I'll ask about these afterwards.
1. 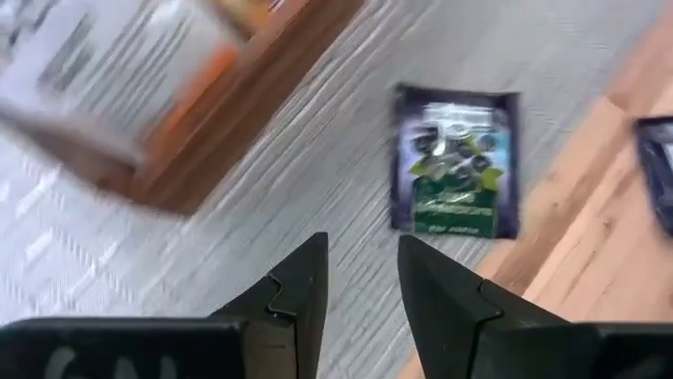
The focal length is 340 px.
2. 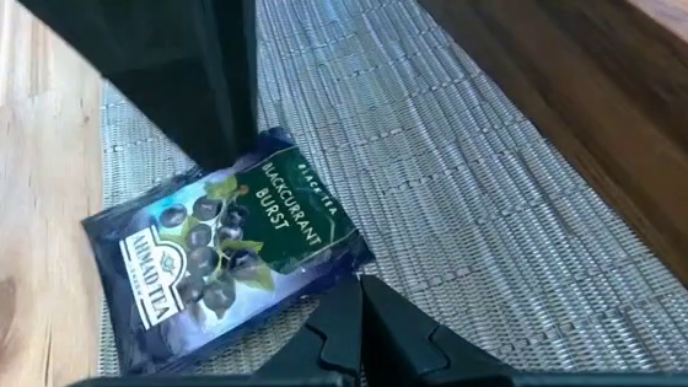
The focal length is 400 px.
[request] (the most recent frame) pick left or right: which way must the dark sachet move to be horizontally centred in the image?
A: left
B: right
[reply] B
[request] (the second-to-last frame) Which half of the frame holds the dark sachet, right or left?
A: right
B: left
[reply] A
